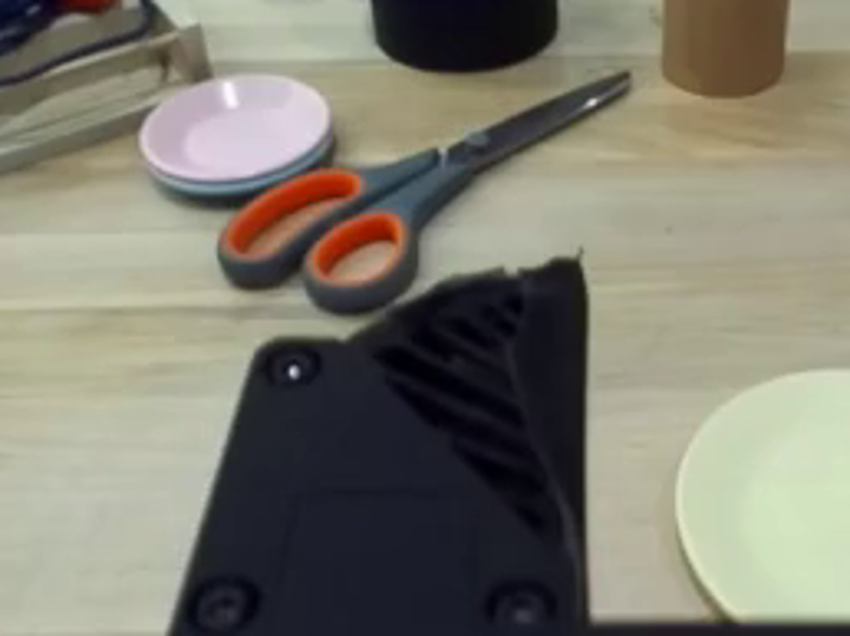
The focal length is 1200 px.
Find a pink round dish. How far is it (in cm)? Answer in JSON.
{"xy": [235, 126], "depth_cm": 52.7}
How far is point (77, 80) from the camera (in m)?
0.532
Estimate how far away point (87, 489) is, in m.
0.377
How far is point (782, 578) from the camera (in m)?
0.346
